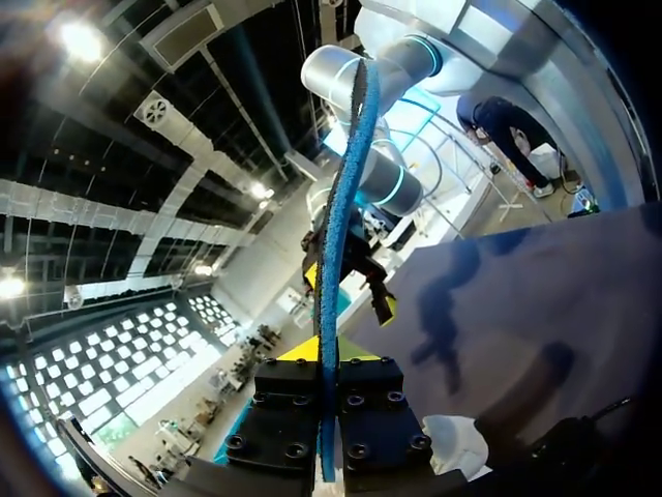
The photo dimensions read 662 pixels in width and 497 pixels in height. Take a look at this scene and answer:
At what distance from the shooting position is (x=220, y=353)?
682.1cm

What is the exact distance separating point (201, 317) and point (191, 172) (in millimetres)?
5493

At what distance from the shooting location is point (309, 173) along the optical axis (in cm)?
676.1

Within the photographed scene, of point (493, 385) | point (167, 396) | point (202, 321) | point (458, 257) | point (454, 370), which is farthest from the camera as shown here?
point (202, 321)

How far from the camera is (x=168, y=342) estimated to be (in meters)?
5.686

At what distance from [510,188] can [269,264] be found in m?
7.105

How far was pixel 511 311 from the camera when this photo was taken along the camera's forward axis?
24.6cm

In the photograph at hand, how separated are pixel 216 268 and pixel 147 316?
3447mm

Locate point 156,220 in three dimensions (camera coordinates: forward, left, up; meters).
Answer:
(4.375, 4.520, 0.880)

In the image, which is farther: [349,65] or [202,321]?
[202,321]

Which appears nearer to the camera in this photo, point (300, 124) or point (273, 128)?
point (273, 128)

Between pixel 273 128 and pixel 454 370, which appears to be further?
pixel 273 128

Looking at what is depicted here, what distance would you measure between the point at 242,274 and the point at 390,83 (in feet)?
26.310

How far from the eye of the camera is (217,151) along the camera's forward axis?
4807 mm

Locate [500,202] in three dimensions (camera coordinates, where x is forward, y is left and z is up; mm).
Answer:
(1883, -1942, 583)

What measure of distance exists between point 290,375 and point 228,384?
8.127 m

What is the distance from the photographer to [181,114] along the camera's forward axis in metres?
3.343

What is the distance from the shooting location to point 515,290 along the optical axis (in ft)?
0.866

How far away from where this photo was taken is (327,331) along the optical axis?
85 millimetres

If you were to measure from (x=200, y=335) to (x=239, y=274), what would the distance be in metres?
2.928

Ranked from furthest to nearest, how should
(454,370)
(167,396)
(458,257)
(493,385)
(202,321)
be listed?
(202,321), (167,396), (458,257), (454,370), (493,385)

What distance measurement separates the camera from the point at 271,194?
24.450 feet

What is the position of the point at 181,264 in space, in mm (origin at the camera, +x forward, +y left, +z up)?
(6797, 5489, -404)
